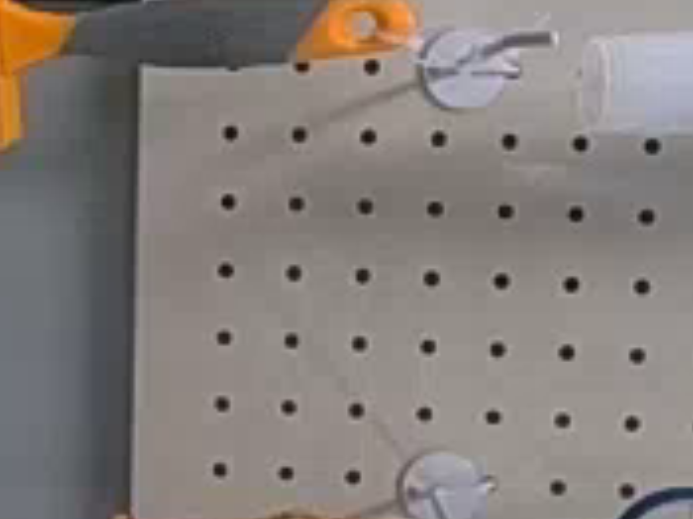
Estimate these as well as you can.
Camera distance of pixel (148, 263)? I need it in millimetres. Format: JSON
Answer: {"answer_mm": 362}
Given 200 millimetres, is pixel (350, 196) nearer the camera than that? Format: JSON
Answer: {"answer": false}
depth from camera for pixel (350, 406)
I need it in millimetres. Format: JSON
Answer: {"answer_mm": 369}
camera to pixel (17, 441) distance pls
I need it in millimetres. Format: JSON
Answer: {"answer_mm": 394}
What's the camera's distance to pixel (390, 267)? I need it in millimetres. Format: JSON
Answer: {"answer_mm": 366}
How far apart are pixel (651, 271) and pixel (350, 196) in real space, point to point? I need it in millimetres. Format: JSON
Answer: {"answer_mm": 128}
